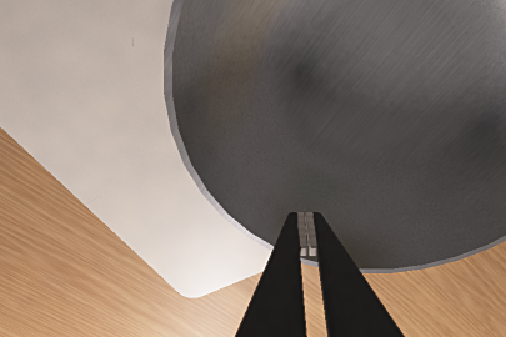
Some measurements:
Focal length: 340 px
**Question:** Up or down from the gripper's aim in the wrist cam: how far to the bowl located at (407, 25) (inches)?
**Answer:** 2.1 inches up

**Question:** how far r the fingers from the spot at pixel (435, 180)
Use inches.
**Answer:** 3.5 inches

**Question:** Lateral shift needed to align the end effector with the bowl located at (407, 25) (inches)?
**Answer:** 1.8 inches to the right

